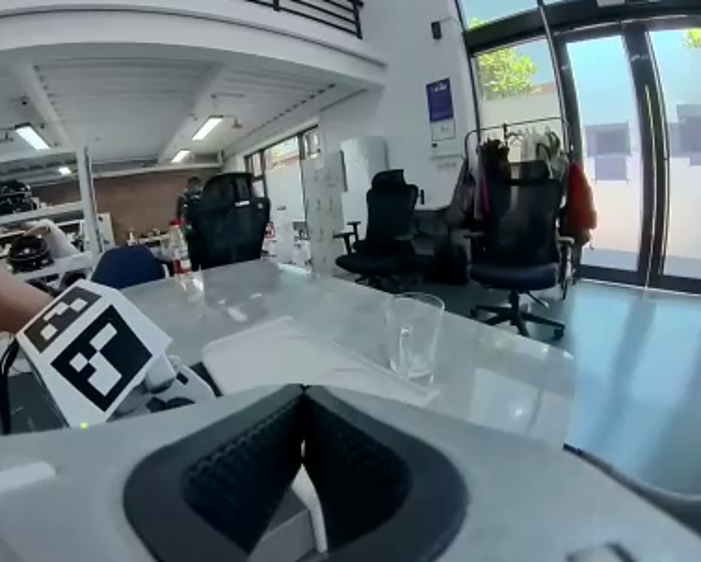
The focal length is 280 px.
Q: Checking: how far is point (339, 56) from my camera right now?
[a] 25.7 ft
[b] 44.6 ft
[c] 14.8 ft
[d] 8.5 ft
A: [d] 8.5 ft
Q: Distance of point (376, 25) relative to point (69, 129)?
[a] 15.4 ft
[b] 32.5 ft
A: [a] 15.4 ft
Q: What depth does the camera see point (199, 38) at?
[a] 5.3 ft
[b] 8.5 ft
A: [a] 5.3 ft
Q: Tell me how far into the scene point (69, 129) sits, measured from the camera.
[a] 8.3 ft
[b] 5.3 ft
[c] 13.1 ft
[d] 20.6 ft
A: [a] 8.3 ft
Q: From the camera, how far is point (166, 265)?
[a] 7.9 ft
[b] 3.0 ft
[c] 4.9 ft
[d] 12.9 ft
A: [c] 4.9 ft
Q: Ranking point (367, 69) and point (259, 56) by distance from the camera, which comes out farther?
[a] point (259, 56)
[b] point (367, 69)
A: [b] point (367, 69)
